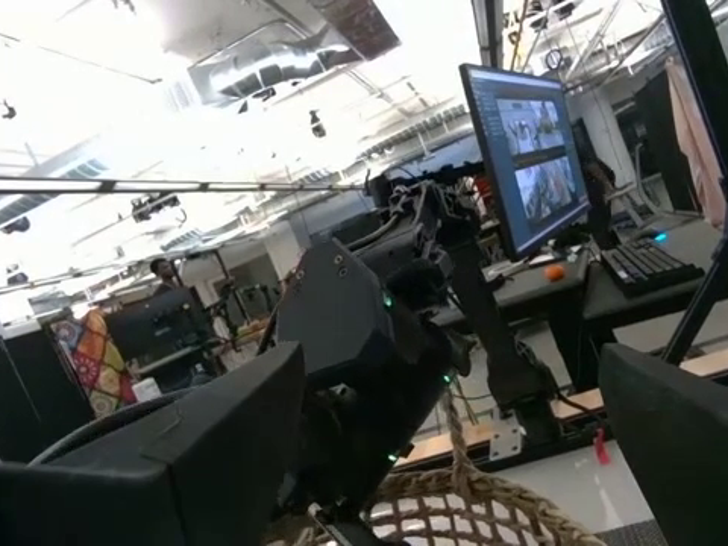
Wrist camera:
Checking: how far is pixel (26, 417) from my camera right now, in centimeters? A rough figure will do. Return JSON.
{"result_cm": 440}
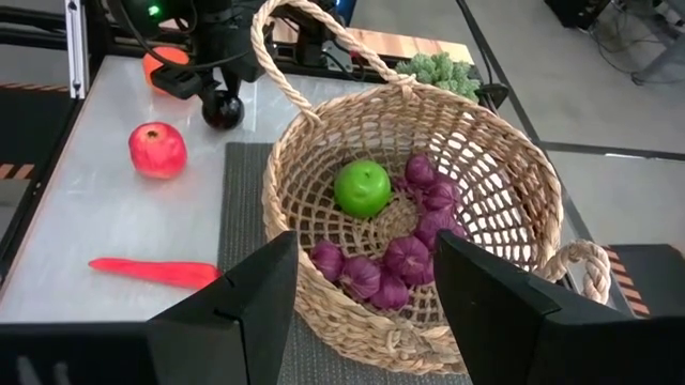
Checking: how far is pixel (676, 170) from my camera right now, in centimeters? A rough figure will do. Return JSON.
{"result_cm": 234}
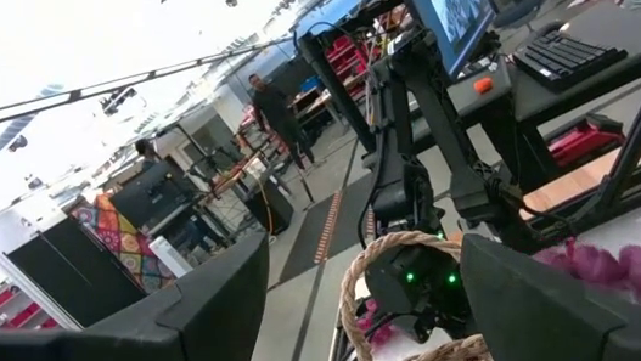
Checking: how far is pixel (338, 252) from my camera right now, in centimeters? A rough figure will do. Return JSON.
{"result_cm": 315}
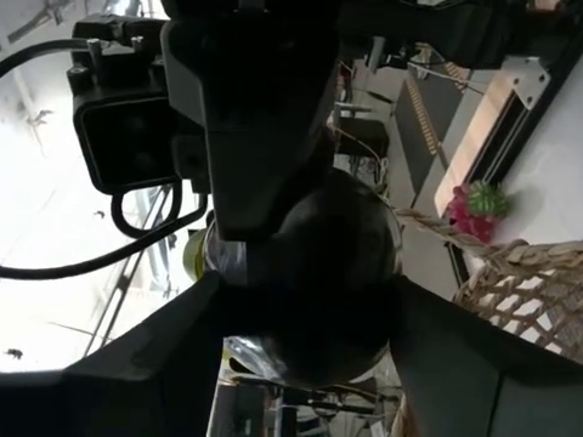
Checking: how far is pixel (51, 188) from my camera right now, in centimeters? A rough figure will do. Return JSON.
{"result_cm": 311}
